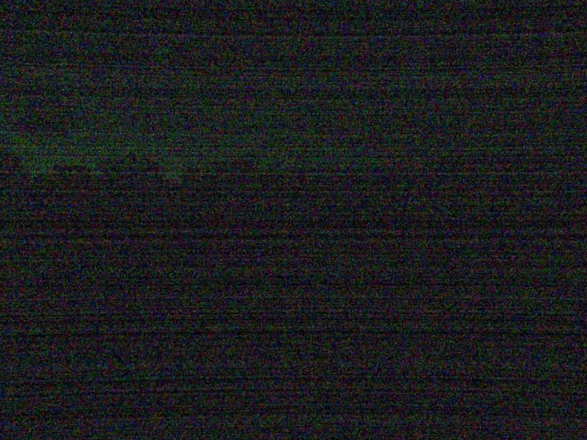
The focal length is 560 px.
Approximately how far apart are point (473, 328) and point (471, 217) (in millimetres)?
51961

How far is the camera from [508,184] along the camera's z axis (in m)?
63.1

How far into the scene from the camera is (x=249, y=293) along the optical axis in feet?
44.0

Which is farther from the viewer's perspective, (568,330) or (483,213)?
(483,213)

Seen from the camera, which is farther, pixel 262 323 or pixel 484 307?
pixel 484 307

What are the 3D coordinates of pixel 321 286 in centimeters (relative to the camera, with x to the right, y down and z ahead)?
(75, 170, 1481)

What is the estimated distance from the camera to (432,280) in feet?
48.3

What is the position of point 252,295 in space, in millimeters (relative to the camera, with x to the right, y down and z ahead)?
(-945, 1698, 13144)

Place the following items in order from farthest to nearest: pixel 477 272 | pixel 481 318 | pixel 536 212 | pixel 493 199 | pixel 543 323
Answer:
1. pixel 493 199
2. pixel 536 212
3. pixel 477 272
4. pixel 481 318
5. pixel 543 323

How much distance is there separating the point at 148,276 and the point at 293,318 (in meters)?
10.2

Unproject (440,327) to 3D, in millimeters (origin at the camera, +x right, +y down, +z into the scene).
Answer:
(2187, 1532, 8168)

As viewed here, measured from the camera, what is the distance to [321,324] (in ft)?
28.0

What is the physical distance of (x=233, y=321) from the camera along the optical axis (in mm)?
8808

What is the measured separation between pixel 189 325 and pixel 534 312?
614cm

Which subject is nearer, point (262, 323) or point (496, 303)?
point (262, 323)

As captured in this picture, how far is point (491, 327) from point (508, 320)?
1490 millimetres

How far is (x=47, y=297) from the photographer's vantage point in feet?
38.8

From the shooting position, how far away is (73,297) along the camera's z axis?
12101 millimetres

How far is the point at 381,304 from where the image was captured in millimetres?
11307

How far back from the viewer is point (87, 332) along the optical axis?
8198mm

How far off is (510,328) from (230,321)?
13.8 feet

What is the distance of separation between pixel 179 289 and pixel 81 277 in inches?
211

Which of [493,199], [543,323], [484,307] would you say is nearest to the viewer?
[543,323]
